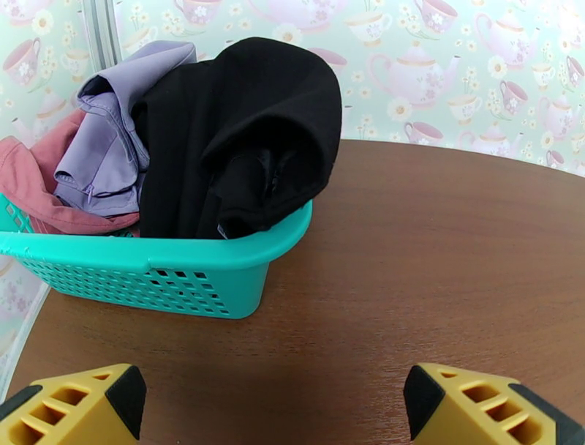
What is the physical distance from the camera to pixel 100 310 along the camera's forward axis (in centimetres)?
21.2

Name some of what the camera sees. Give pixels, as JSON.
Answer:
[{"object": "black garment", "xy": [241, 140]}, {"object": "purple cloth", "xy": [110, 140]}, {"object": "teal basket", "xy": [182, 275]}]

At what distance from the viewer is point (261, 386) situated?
0.560 feet

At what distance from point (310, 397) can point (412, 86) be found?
0.401 metres

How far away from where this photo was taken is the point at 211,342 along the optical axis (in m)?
0.194

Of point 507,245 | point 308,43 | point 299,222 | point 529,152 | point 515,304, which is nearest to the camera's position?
point 299,222

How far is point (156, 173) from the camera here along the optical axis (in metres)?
0.190

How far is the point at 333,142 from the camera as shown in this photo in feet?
0.384

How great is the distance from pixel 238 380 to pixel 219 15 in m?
0.409

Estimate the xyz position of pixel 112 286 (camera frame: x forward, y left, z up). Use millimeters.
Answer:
(172, 105, -35)

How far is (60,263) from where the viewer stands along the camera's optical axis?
116mm

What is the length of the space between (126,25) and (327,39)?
0.958 ft

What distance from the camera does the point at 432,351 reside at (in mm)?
177

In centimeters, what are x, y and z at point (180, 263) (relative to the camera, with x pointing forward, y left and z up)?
(11.0, 3.7, -1.2)

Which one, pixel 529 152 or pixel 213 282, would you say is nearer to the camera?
pixel 213 282

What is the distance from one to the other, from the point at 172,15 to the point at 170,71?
21.9 centimetres

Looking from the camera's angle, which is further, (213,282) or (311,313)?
(311,313)

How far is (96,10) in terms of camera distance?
0.919 feet
